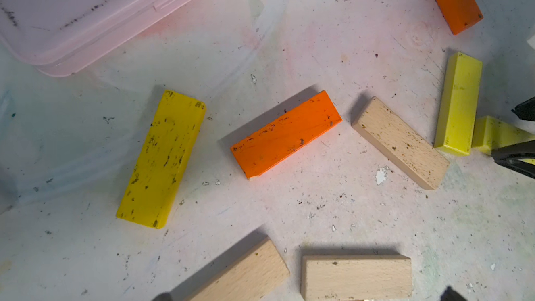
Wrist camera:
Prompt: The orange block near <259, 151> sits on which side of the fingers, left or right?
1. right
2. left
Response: 2

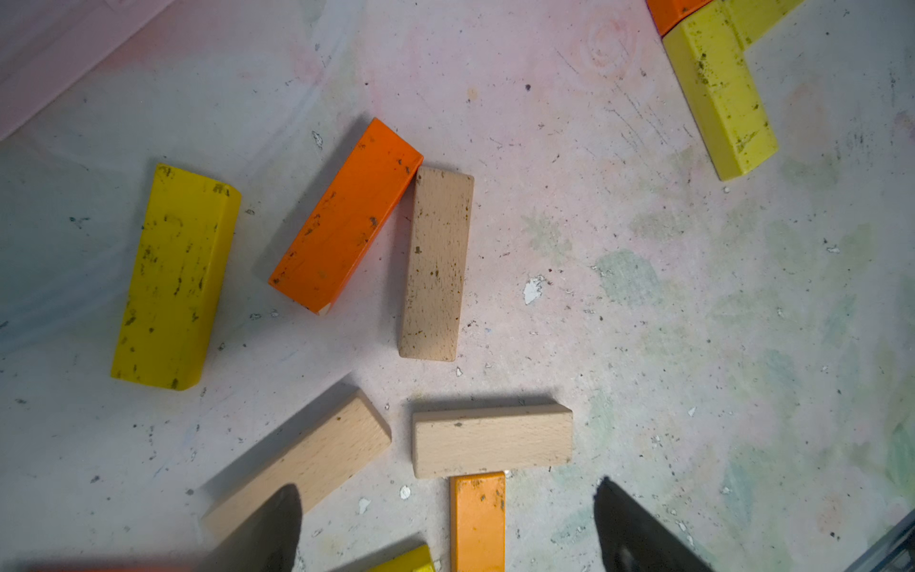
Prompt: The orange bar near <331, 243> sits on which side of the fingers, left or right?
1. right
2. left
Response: 2

